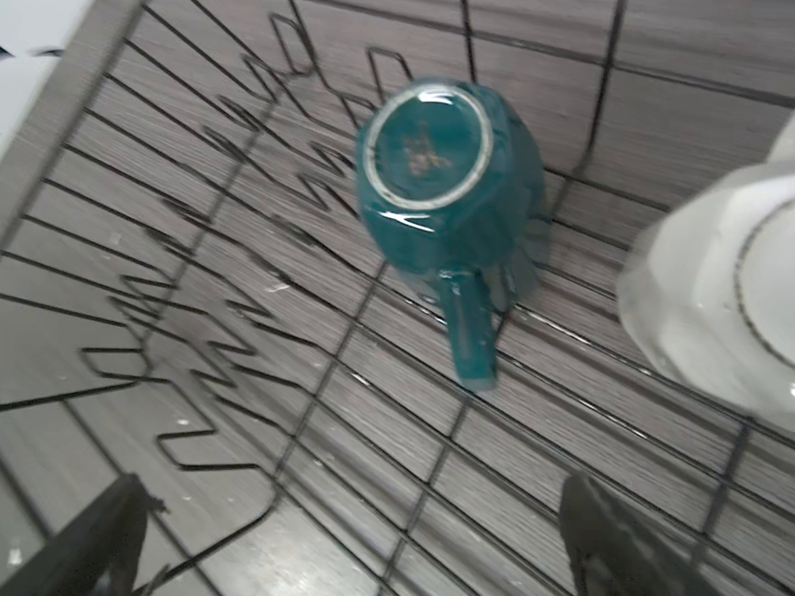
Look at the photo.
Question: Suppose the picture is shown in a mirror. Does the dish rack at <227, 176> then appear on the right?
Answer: yes

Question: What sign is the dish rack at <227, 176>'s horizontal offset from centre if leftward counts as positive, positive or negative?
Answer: positive

